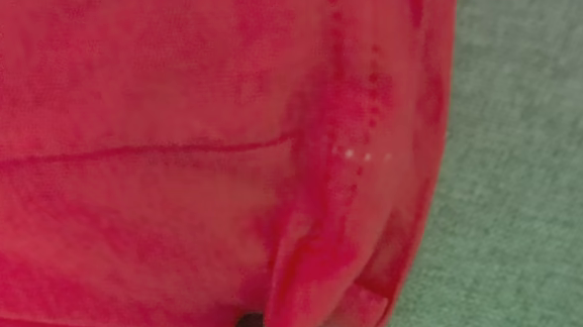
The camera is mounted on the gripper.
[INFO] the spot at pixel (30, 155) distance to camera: 3.2 inches
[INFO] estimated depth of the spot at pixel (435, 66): 2.8 inches
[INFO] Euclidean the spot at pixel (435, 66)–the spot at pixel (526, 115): 0.6 inches
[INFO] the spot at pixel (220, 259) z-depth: 3.2 inches
